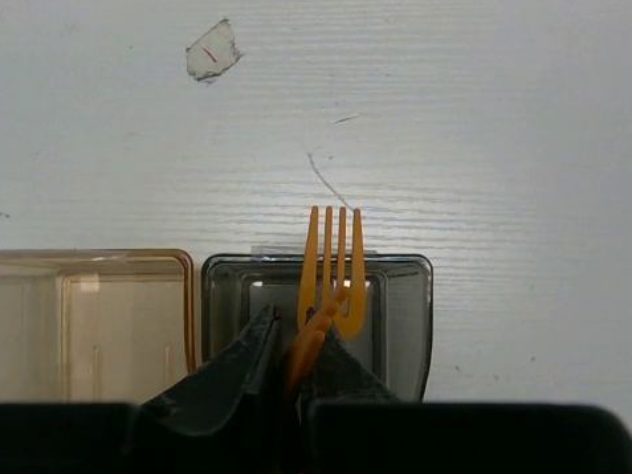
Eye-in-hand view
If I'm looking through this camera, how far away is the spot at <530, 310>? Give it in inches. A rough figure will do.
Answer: 10 inches
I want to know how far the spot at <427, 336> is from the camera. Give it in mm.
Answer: 239 millimeters
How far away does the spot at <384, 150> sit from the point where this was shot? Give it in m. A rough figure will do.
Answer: 0.25 meters
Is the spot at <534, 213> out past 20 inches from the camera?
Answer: no
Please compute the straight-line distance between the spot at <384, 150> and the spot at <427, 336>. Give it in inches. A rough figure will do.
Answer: 4 inches
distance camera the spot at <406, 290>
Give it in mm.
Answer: 240 millimeters
